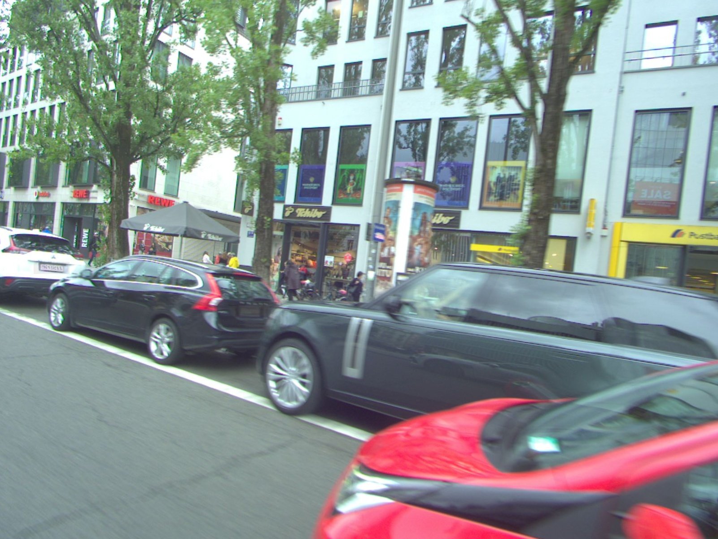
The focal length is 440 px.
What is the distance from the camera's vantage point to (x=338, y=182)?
20549 millimetres

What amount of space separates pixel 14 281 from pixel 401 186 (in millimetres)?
9068

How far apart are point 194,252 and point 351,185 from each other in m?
19.1

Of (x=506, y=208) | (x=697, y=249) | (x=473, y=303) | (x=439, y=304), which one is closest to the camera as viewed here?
(x=473, y=303)

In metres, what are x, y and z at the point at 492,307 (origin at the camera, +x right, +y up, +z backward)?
(1.17, -0.32, -3.85)

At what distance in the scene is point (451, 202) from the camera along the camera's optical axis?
17731 millimetres

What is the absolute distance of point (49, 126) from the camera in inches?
681

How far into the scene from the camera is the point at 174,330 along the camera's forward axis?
238 inches

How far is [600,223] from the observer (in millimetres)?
15166

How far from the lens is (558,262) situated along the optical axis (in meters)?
15.8

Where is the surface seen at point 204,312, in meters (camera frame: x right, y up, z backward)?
(-2.06, -0.55, -5.91)

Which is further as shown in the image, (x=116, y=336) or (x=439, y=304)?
(x=116, y=336)

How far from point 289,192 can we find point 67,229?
72.6 feet

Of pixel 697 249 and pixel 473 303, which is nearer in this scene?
pixel 473 303

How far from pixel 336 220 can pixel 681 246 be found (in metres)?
13.0

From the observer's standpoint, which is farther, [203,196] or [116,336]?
[203,196]

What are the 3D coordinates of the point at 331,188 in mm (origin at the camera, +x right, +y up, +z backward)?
(-1245, 3587, -20531)

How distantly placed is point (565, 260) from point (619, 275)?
1.73 meters

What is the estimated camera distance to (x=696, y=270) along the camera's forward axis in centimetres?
1692

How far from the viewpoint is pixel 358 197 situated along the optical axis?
20020 mm

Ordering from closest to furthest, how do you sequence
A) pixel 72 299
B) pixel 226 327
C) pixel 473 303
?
pixel 473 303, pixel 226 327, pixel 72 299

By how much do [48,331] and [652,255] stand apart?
1835 cm

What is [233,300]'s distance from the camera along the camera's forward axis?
6274mm
